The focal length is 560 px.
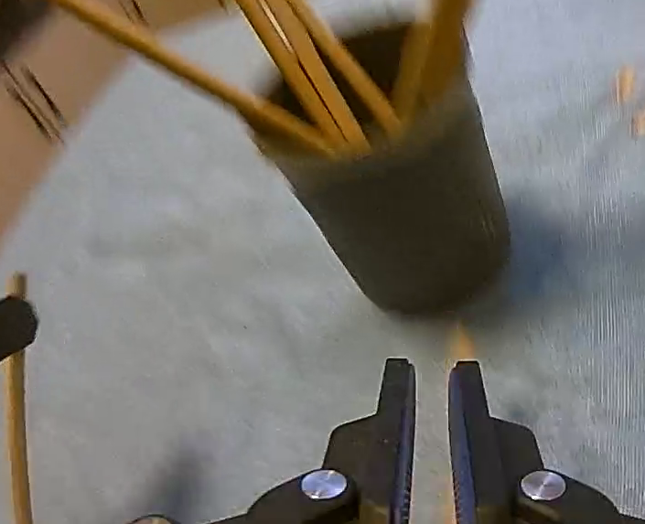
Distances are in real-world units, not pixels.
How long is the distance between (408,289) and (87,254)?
0.267 metres

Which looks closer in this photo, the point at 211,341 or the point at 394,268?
the point at 394,268

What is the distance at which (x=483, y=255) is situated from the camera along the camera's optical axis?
0.732ft

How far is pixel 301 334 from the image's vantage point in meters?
0.263

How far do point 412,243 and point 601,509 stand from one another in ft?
0.465

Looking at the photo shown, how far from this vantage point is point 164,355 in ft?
0.966

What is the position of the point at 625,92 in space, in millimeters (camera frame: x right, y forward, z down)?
(163, 265, -92)

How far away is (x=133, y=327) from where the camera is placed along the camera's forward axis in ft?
1.047

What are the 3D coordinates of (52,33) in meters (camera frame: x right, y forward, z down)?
(-0.675, 1.173, -0.527)

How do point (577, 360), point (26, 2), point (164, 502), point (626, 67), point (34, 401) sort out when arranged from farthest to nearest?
1. point (26, 2)
2. point (34, 401)
3. point (626, 67)
4. point (164, 502)
5. point (577, 360)

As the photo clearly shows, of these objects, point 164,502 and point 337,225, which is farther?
point 164,502

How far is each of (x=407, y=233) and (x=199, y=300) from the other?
149 mm

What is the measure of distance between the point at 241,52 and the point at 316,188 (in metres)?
0.349

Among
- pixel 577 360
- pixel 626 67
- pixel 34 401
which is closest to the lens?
pixel 577 360

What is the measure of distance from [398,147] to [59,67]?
1309mm

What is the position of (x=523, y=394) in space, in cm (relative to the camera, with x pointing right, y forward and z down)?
(7.4, 20.0, 5.1)

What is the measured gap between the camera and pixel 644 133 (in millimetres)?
244

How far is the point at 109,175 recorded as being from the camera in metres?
0.454

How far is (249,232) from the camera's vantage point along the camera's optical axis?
0.324 meters

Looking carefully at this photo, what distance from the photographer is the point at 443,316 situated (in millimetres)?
236

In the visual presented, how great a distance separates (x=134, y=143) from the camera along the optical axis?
0.468 metres

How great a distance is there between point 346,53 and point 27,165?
1.182 metres

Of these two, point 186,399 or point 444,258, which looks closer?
point 444,258
